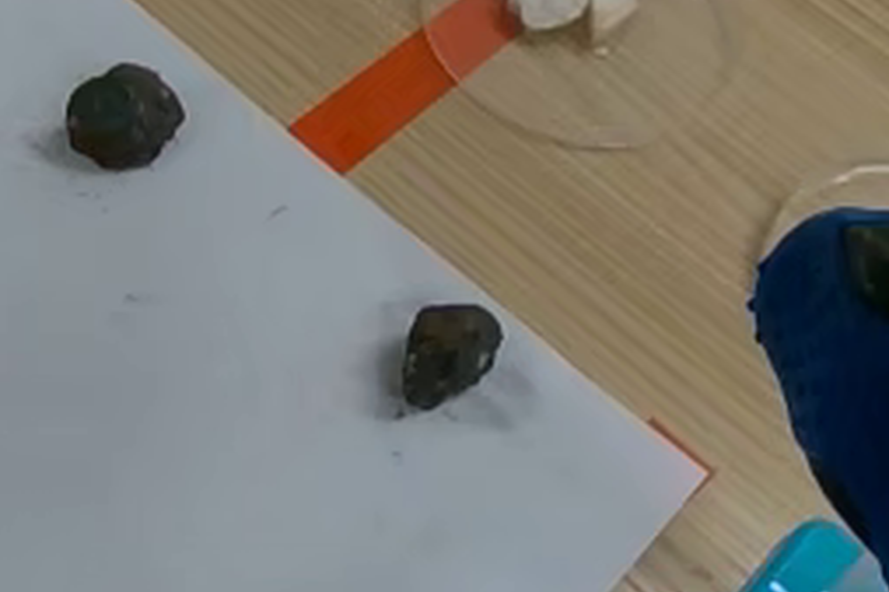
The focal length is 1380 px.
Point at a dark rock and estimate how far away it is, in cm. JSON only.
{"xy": [453, 341], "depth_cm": 30.3}
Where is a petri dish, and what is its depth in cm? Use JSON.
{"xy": [635, 89], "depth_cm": 37.7}
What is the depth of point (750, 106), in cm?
37.9
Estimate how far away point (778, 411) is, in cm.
32.6
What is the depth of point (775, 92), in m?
0.383
